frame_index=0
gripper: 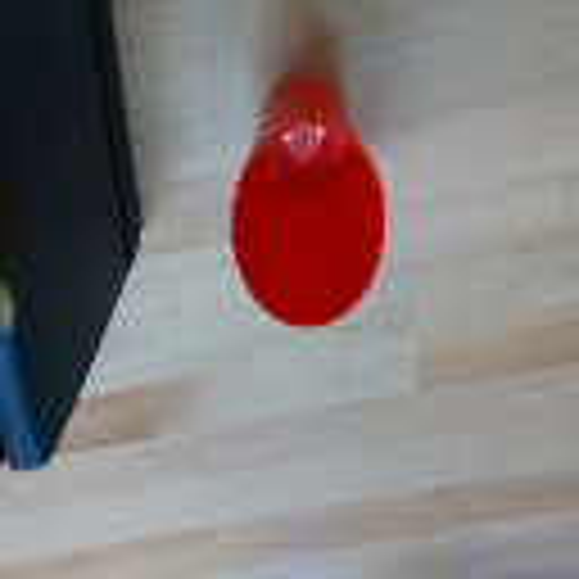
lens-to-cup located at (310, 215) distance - 31.7 cm
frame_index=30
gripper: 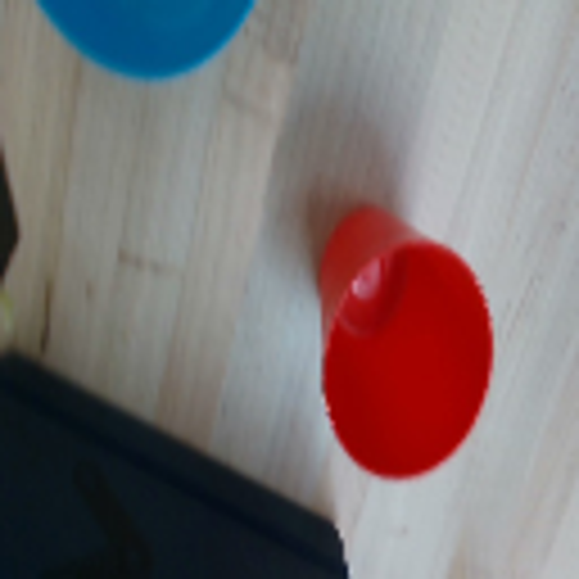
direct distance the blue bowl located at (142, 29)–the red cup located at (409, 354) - 16.9 cm
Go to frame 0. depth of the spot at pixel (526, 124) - 31.5 cm
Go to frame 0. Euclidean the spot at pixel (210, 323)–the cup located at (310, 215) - 8.7 cm
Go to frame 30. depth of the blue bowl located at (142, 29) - 24.9 cm
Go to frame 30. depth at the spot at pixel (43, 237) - 27.6 cm
